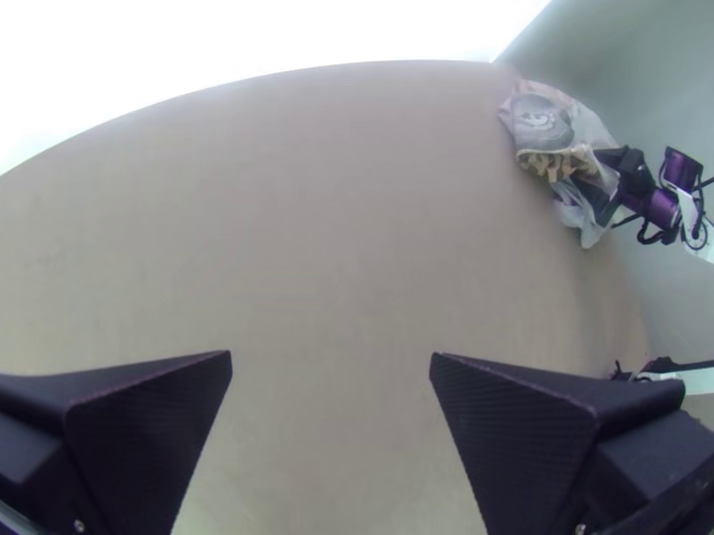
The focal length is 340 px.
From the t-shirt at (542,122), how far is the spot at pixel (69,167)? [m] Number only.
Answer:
0.703
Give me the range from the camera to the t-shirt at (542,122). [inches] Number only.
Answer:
19.8
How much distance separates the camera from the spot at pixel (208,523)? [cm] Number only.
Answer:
23.3
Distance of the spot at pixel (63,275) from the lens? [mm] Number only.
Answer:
243
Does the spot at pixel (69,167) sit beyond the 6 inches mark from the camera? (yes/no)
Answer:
yes
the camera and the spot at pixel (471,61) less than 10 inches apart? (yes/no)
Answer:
no
